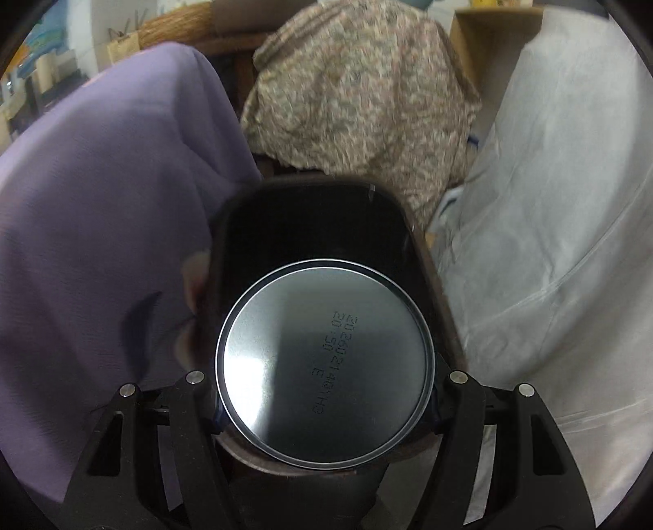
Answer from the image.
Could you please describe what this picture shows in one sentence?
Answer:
A black gripper holds a round, silver-ended can over a dark open container, with purple fabric on the left, patterned fabric behind and a pale grey sheet-like material on the right.
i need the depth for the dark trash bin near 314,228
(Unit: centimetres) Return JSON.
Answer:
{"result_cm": 34.0}
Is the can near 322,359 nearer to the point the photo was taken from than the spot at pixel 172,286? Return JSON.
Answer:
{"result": true}
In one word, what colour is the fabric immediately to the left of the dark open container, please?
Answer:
Purple
